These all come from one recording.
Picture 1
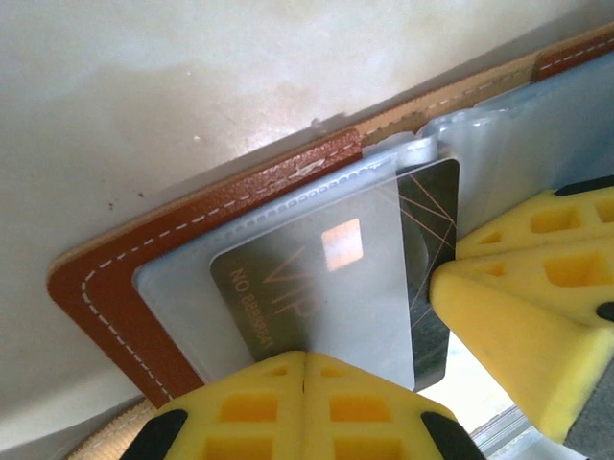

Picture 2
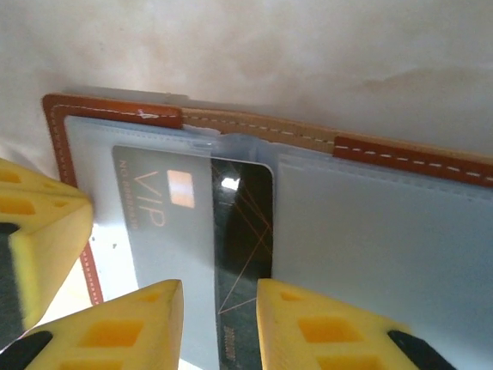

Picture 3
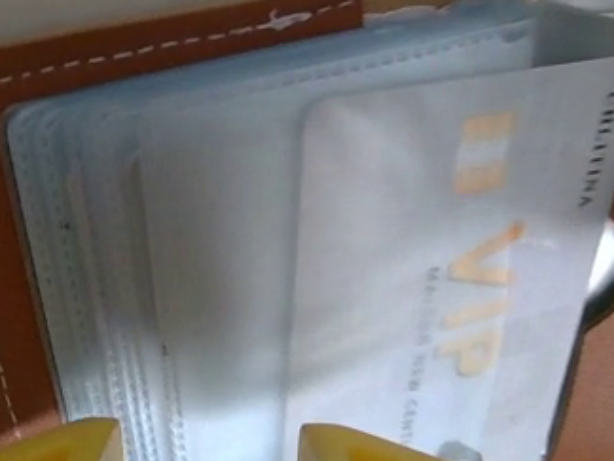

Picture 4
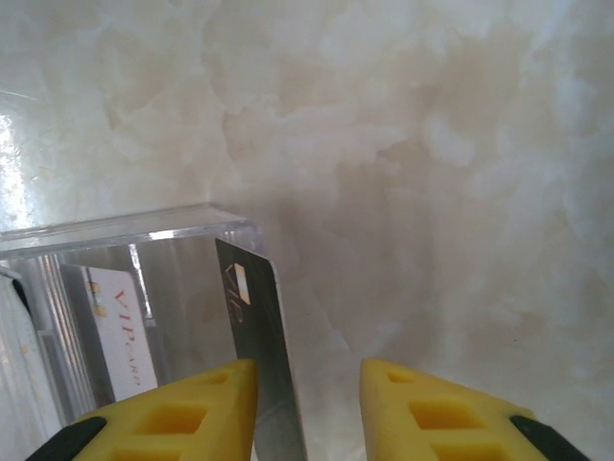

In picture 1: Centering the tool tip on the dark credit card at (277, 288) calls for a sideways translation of 0.5 centimeters to the left.
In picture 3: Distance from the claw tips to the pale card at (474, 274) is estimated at 4.6 centimeters.
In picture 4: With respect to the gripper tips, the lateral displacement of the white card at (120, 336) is 5.7 centimeters to the left.
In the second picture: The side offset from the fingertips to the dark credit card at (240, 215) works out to 0.6 centimeters to the right.
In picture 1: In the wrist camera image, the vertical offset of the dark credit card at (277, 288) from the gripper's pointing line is 3.0 centimeters up.
